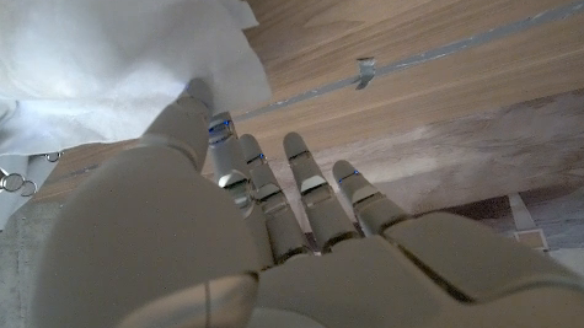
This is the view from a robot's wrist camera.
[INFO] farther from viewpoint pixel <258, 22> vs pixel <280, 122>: Pixel <280, 122>
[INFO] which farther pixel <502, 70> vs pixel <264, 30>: Pixel <502, 70>
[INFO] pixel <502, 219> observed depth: 0.423 m
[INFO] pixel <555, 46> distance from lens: 0.283 m
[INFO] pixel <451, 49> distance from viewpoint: 0.246 m
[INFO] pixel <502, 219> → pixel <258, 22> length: 0.428 m
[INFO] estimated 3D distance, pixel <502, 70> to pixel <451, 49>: 0.106 m
